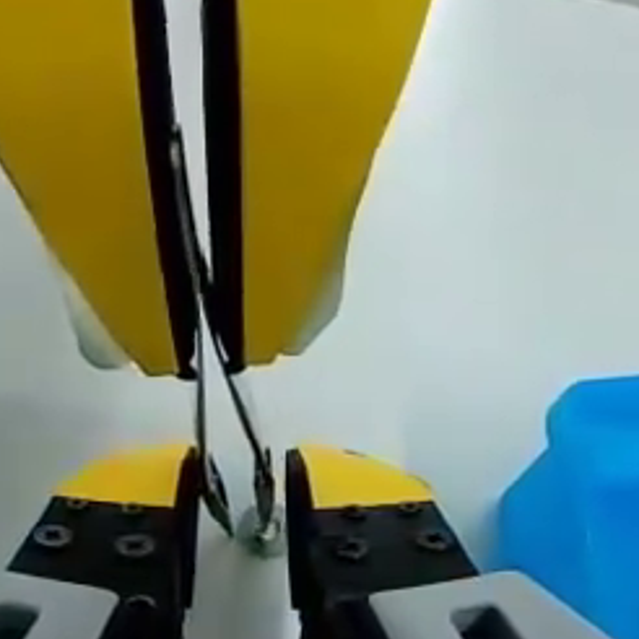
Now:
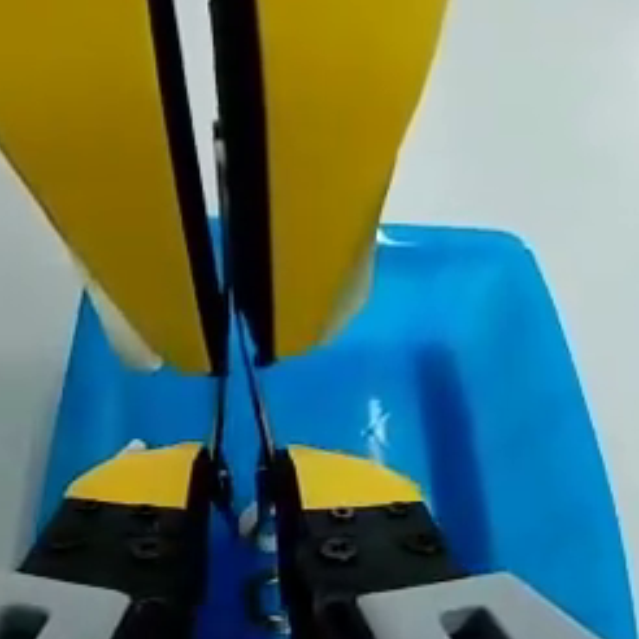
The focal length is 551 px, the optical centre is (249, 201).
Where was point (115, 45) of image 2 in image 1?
moved
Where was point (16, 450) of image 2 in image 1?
out of view
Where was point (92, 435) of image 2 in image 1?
hidden
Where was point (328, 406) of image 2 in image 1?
out of view
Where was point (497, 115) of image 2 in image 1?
out of view
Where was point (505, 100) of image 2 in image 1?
out of view
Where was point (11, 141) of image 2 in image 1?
moved
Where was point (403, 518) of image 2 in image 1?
on the gripper
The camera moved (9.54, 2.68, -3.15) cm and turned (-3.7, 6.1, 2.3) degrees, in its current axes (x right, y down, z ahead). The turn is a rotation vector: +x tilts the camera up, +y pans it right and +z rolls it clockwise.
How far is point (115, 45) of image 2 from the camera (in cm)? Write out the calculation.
Match in image 1: it moved, so can't triangulate
Depth ≈ 4.7 cm
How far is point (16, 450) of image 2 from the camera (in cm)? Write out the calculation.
Match in image 1: out of view, so can't triangulate
Depth ≈ 14.4 cm
